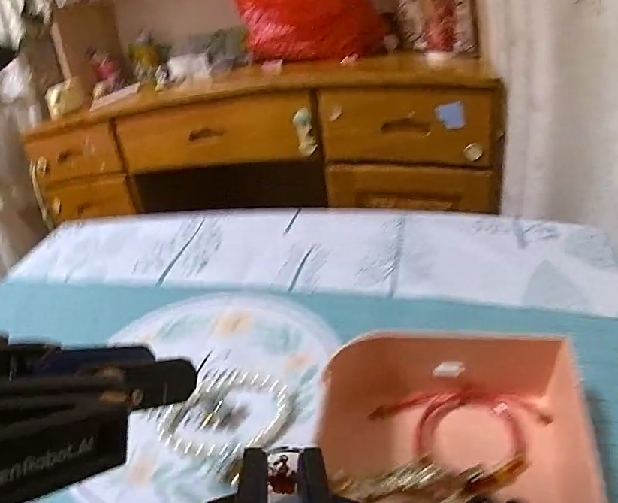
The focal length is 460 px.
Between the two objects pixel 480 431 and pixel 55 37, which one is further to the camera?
pixel 55 37

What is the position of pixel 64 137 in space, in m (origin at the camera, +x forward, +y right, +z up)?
(1.054, -0.620, 0.324)

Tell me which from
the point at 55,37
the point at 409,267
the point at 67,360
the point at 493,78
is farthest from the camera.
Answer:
the point at 55,37

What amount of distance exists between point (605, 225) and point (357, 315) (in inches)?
12.09

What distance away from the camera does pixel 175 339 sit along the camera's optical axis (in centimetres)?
33.4

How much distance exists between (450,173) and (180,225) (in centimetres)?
57.2

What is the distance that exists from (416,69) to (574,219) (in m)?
0.489

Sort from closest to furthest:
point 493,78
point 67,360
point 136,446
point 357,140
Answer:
point 67,360 → point 136,446 → point 493,78 → point 357,140

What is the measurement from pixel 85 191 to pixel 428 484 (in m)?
1.175

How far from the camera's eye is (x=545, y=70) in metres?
0.444

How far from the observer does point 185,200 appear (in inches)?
43.01

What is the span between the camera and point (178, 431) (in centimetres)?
25.7

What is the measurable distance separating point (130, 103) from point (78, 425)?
1.055 m

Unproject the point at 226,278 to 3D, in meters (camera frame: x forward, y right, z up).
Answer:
(0.398, -0.072, -0.023)

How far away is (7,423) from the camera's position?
7.8 centimetres

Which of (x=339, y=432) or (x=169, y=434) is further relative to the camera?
(x=169, y=434)

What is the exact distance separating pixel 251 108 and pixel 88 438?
35.35 inches

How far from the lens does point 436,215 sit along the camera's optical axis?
45.2cm

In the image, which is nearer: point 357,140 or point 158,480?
point 158,480

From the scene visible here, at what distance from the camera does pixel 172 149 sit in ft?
3.309

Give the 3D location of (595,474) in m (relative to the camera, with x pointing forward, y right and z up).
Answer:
(0.150, 0.124, -0.087)

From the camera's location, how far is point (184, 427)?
259mm

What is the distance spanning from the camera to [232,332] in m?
0.334
